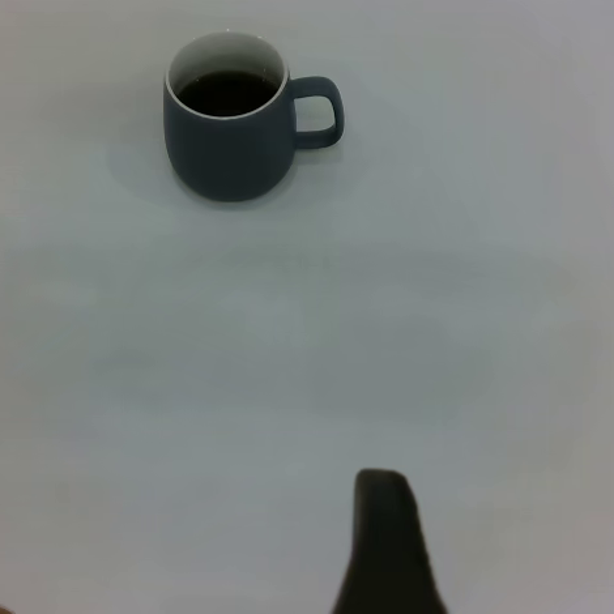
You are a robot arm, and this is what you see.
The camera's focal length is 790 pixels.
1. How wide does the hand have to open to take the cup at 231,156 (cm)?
About 10.5 cm.
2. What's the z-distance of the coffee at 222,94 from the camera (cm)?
Estimated at 57.0 cm.
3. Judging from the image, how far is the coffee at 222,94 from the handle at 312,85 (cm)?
Just about 6.6 cm.
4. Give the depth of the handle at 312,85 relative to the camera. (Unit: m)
0.550 m from the camera.
